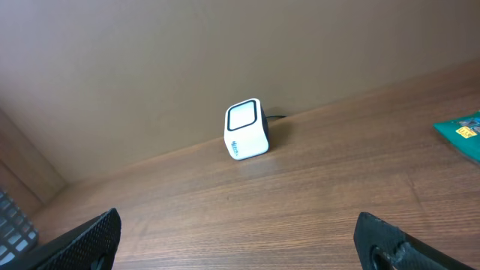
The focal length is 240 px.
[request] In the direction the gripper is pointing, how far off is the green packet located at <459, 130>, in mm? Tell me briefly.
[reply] The axial distance from the jaws to the green packet located at <459, 130> is 226 millimeters.
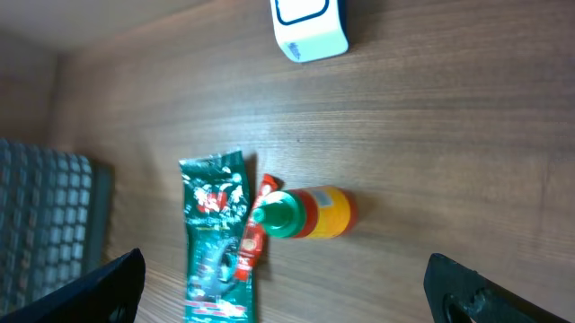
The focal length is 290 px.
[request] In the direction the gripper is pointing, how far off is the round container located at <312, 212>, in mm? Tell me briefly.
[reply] The axial distance from the jaws to the round container located at <312, 212> is 158 millimeters.
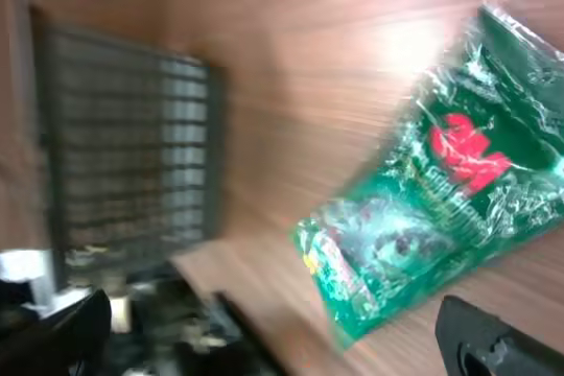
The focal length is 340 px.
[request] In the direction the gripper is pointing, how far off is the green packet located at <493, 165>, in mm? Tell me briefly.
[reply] The axial distance from the jaws to the green packet located at <493, 165> is 151 millimeters.
